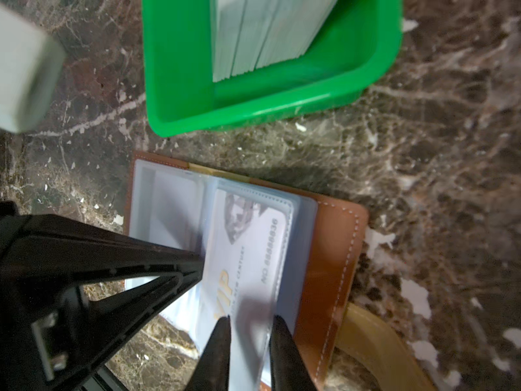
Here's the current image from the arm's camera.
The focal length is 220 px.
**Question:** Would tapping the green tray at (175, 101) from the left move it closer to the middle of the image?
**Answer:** yes

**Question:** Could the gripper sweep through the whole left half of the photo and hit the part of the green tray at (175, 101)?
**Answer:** yes

